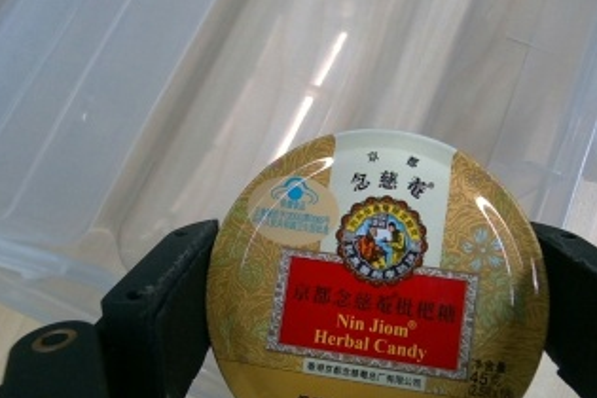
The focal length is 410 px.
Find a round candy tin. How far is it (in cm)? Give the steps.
Pixel: (378, 302)
Edges: (209, 289), (544, 289)
Apparent size = 544 - 209 = 335 px
Actual size ≈ 6.4 cm
Distance = focal length * actual size / apparent size = 410 * 6.4 / 335 = 7.8 cm
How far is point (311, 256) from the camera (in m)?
0.078
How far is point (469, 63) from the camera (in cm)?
24.5
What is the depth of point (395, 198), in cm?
7.8
